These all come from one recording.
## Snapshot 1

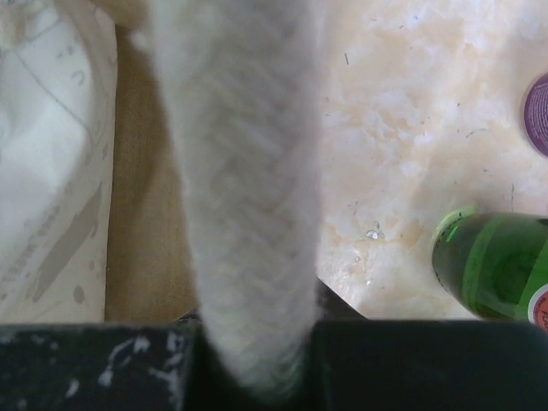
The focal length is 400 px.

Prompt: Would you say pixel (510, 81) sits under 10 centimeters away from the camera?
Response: No

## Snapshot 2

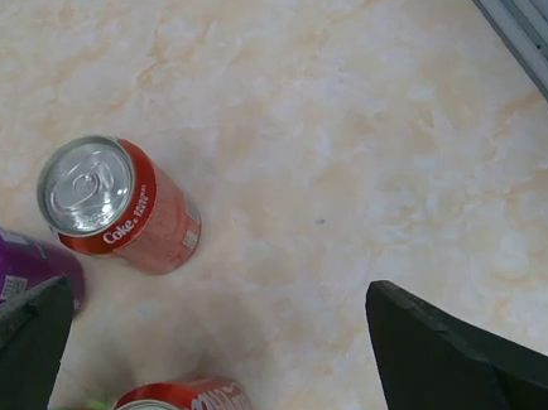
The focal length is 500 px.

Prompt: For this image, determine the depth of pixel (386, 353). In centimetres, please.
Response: By my estimate, pixel (386, 353) is 13.6 centimeters from the camera.

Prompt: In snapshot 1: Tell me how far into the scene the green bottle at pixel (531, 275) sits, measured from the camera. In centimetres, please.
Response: The camera is separated from the green bottle at pixel (531, 275) by 17.3 centimeters.

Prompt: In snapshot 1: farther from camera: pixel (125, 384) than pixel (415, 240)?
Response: No

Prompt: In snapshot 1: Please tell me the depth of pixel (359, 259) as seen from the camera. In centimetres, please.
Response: The camera sees pixel (359, 259) at a depth of 26.7 centimeters.

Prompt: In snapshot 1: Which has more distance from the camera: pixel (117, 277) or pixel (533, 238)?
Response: Of the two, pixel (533, 238) and pixel (117, 277), the farther is pixel (117, 277).

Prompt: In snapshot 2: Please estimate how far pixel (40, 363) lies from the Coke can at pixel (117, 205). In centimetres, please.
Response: The Coke can at pixel (117, 205) lies at a distance from pixel (40, 363) of about 12.7 centimeters.

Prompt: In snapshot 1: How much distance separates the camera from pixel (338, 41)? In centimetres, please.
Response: Relative to the camera, pixel (338, 41) sits at a depth of 26.0 centimeters.

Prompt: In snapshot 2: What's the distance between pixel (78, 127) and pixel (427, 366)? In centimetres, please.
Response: Taking depth into account, pixel (78, 127) and pixel (427, 366) are 34.5 centimeters apart.

